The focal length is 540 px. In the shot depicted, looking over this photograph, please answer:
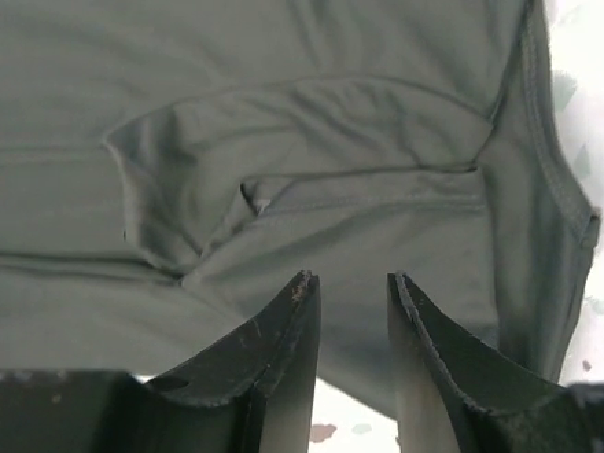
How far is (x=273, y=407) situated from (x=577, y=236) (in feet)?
0.658

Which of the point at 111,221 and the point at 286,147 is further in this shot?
the point at 111,221

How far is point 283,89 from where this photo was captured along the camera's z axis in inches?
10.26

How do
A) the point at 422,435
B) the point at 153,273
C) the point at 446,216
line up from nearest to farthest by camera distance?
the point at 422,435 → the point at 446,216 → the point at 153,273

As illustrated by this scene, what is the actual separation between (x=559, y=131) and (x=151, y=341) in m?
0.239

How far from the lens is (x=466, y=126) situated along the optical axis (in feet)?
0.778

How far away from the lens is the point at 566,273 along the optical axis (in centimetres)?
23.1

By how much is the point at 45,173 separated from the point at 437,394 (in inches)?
11.65

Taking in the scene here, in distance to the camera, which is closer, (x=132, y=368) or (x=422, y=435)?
(x=422, y=435)

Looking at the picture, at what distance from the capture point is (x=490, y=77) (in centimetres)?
22.9

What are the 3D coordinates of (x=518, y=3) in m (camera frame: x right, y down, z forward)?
(0.091, -0.095, 0.218)

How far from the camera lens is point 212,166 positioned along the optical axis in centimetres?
28.3

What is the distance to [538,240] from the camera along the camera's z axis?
23.6 centimetres

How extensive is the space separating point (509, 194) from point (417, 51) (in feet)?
0.252

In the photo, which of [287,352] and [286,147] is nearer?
[287,352]

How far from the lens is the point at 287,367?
0.087 m

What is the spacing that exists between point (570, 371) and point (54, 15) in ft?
1.040

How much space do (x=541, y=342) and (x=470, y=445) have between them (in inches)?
8.56

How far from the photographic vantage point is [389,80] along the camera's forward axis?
9.59 inches

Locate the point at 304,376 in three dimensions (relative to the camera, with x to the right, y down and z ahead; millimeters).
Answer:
(1, 30, 110)

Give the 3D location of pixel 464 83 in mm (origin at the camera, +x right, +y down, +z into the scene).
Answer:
(72, -64, 233)

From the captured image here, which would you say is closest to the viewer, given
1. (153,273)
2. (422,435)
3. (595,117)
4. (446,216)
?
(422,435)

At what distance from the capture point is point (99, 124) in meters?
0.292
